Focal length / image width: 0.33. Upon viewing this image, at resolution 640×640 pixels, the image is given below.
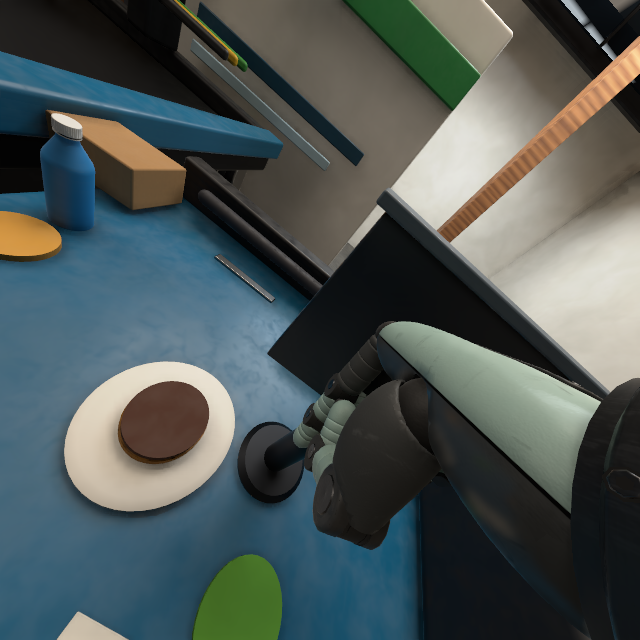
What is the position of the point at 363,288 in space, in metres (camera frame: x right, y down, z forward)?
(0.036, -0.026, 0.195)

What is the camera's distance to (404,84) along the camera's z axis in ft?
4.158

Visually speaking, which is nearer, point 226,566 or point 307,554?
point 226,566

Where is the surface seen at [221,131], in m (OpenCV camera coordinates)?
(-0.402, -0.769, 0.971)

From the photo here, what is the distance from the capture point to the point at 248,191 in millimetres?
1807

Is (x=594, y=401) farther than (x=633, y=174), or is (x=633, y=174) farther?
(x=633, y=174)

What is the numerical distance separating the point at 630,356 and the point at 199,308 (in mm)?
2735

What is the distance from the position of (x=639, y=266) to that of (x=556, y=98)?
2.079 meters

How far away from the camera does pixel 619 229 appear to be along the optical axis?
2425 millimetres

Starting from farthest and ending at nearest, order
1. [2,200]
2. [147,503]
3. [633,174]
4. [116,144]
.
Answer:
1. [633,174]
2. [116,144]
3. [2,200]
4. [147,503]

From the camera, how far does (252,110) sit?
153.3 cm

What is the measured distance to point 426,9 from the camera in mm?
1120

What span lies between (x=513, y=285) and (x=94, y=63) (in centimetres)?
413.7

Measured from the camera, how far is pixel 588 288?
227.7 centimetres

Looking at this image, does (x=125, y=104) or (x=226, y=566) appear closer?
(x=226, y=566)

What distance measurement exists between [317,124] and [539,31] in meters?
3.061

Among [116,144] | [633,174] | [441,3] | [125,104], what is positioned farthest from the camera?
[633,174]

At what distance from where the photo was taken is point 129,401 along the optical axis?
34.7 cm

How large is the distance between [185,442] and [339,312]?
300 millimetres

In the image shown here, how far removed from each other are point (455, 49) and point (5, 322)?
1.861 metres

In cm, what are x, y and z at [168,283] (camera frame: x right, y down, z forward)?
(-33.5, -8.1, 52.7)

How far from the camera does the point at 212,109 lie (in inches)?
53.70

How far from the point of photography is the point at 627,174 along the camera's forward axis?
2.756m
